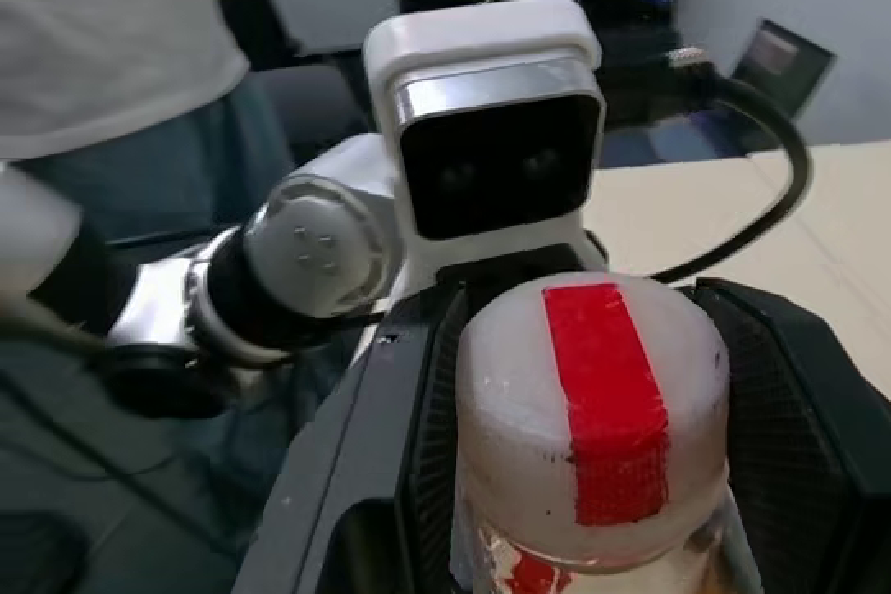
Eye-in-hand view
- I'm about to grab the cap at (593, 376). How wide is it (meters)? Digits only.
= 0.034
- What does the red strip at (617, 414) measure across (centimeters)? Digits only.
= 1.1
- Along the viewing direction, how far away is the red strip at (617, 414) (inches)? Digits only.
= 2.9
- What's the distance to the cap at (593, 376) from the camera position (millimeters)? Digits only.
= 79
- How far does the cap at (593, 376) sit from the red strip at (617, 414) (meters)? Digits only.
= 0.006
